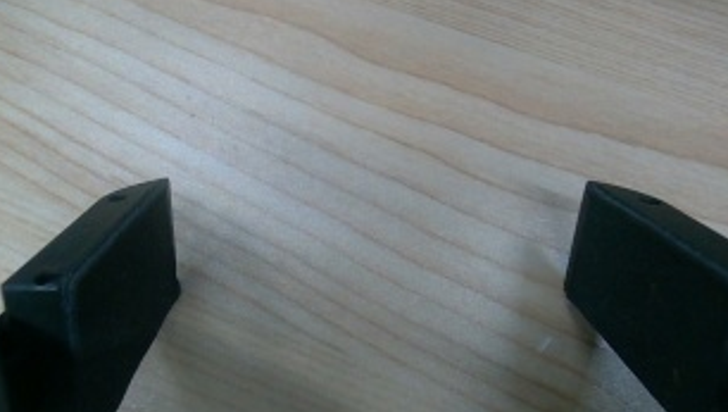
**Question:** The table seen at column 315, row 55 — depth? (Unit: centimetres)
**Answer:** 12.9

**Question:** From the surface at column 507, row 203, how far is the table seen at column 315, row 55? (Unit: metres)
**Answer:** 0.059

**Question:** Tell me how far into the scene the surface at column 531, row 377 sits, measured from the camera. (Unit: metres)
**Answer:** 0.099

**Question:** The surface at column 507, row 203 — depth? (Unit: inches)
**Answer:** 4.5

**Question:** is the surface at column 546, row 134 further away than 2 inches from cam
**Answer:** yes

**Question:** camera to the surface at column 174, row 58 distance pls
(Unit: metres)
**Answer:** 0.126

